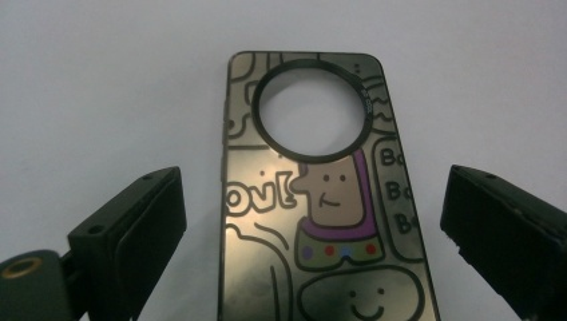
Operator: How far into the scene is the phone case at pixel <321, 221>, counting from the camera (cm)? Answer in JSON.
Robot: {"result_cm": 11.4}
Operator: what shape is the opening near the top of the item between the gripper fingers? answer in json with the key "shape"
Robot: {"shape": "circle"}
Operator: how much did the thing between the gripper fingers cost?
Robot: can't tell from the photo
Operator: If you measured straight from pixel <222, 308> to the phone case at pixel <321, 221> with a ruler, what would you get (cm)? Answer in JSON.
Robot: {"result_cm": 4.7}
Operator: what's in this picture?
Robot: a metallic-looking rectangular panel with cartoon doodles and a round hole near the top lies on a plain pale surface, with black gripper fingers on either side.
